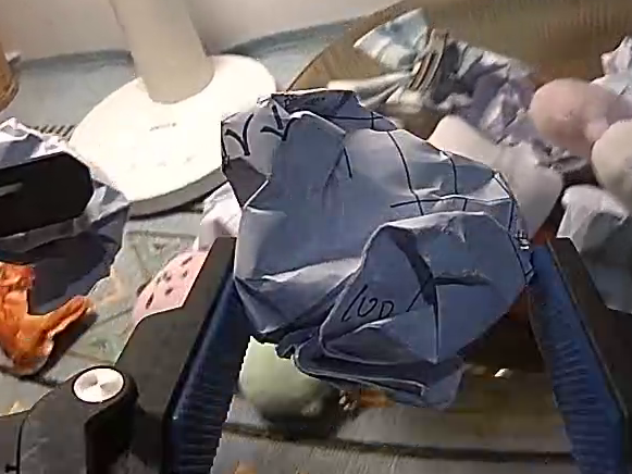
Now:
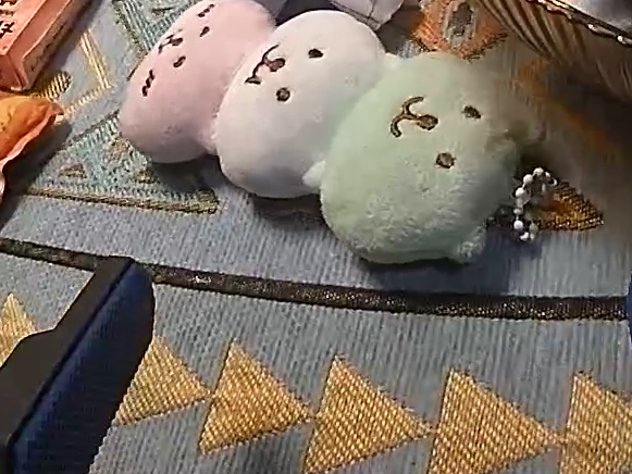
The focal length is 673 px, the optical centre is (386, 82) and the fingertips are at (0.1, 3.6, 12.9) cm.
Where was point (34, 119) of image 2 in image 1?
[74, 308]
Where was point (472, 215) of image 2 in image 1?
[313, 393]
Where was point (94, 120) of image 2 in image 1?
[112, 313]
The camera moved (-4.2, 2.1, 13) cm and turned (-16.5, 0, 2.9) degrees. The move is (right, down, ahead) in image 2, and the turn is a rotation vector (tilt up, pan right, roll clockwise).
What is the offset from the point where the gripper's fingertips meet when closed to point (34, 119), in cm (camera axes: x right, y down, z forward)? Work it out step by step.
Match in image 1: (74, 308)
Lens distortion: too large to triangulate
Depth: about 20.3 cm
Right of the camera: about -11.8 cm
Down from the camera: about 1.2 cm
Offset = (right, down, depth) - fingertips = (-11.8, 1.2, 20.3) - (0.1, 3.6, 12.9) = (-11.9, -2.4, 7.4) cm
Between the fingers? no
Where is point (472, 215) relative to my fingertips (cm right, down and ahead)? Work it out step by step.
Match in image 1: (313, 393)
Lens distortion: large, but it mostly cancels out here
Without the rotation = (313, 393) rotated by (16.5, 0, -2.9) degrees = (329, 183)
Parallax in x = 329 - 472 = -143 px
Pixels from centre = 329 - 386 = -57 px
Depth = (focal length * move right - pixels from centre * move ahead) / parallax = (673 * (-4.2) - (-57) * 13) / (-143) = (-2826.6 - (-741)) / (-143) = -2085.6 / (-143) = 14.6 cm
Right of the camera = (x - centre x) * depth / focal length = (472 - 386) * 14.6 / 673 = 1.9 cm
Down from the camera = (y - centre y) * depth / focal length = (215 - 82) * 14.6 / 673 = 2.9 cm
Offset = (right, down, depth) - fingertips = (1.9, 2.9, 14.6) - (0.1, 3.6, 12.9) = (1.8, -0.7, 1.7) cm
Between the fingers? no
